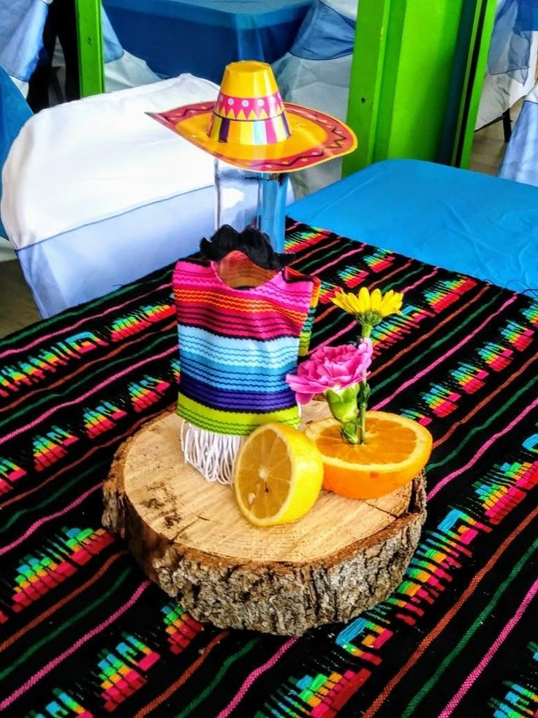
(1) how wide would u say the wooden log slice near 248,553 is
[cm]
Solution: about 18.8cm
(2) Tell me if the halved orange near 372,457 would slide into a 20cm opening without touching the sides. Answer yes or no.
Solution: yes
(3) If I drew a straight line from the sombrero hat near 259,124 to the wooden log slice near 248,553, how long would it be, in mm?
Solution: about 322mm
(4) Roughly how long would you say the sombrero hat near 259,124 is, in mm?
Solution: about 153mm
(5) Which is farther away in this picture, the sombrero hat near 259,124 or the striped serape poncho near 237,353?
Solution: the sombrero hat
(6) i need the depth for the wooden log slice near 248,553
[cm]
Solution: about 72.4cm
